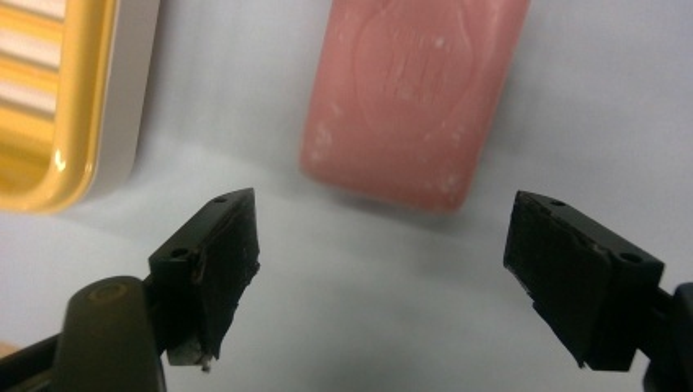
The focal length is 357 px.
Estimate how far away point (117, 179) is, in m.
0.12
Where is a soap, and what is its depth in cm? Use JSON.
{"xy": [414, 98], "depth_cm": 9.7}
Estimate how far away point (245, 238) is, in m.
0.09
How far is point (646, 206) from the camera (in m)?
0.12
